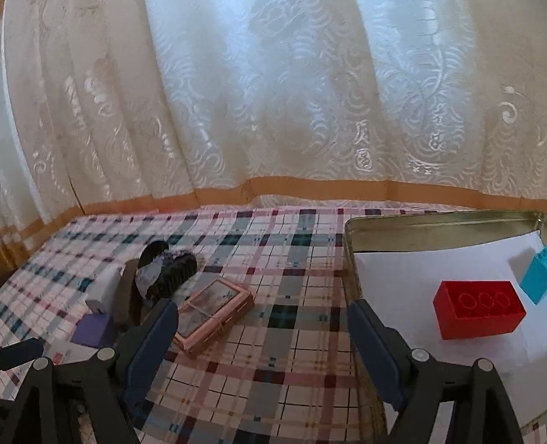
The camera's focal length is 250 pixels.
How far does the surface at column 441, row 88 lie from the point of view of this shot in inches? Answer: 8.8
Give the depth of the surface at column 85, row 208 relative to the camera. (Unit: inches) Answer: 17.6
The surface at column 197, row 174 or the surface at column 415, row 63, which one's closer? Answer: surface at column 415, row 63
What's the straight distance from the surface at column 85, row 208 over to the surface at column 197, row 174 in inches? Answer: 12.6
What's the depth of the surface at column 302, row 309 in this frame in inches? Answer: 7.8
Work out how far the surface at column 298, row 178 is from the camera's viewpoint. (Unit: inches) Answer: 13.7
